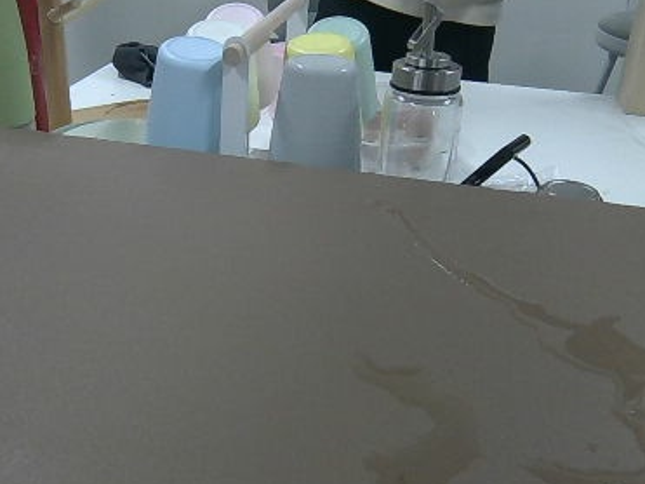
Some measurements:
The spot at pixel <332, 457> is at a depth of 306 mm.
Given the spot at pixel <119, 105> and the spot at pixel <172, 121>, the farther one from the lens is the spot at pixel <119, 105>.
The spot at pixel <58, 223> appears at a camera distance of 466 mm.
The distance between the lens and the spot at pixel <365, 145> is 655 mm.
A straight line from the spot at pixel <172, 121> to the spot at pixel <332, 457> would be 382 mm long.
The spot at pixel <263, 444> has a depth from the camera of 309 mm.
